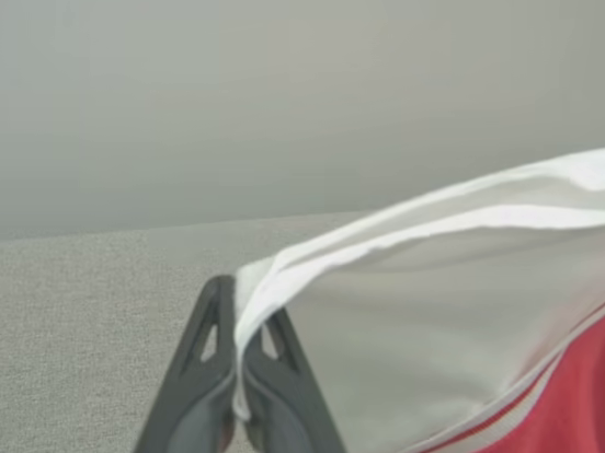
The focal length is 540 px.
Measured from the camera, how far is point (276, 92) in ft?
2.288

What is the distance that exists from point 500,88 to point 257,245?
1.474ft

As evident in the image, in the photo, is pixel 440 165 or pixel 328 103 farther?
pixel 440 165

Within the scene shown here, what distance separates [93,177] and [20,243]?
0.237m

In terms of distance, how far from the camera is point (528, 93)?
0.786m

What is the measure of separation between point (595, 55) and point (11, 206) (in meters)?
0.819

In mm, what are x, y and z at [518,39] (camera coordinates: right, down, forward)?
(269, -235, 730)

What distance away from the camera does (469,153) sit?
82.9 cm

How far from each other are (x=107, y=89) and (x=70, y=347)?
0.375 metres

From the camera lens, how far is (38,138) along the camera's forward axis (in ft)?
2.164

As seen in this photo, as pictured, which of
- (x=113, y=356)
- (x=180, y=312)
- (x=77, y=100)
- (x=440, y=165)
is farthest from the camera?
(x=440, y=165)

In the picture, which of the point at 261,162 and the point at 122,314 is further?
the point at 261,162

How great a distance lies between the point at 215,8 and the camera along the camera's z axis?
2.017 ft

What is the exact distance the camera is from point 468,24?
70.1cm

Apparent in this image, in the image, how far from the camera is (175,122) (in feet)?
2.265

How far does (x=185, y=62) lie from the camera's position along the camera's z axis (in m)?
0.645

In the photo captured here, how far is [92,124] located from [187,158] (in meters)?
0.134

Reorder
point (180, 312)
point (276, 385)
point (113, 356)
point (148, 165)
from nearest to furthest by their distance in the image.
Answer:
point (276, 385) < point (113, 356) < point (180, 312) < point (148, 165)

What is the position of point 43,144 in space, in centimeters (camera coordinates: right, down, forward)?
(-33.9, -11.0, 66.7)

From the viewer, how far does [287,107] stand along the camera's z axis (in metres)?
0.715

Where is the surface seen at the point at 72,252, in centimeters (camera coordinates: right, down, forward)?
(-21.6, 2.3, 48.1)

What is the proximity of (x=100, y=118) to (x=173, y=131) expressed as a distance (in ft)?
0.315

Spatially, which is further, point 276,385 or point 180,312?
point 180,312
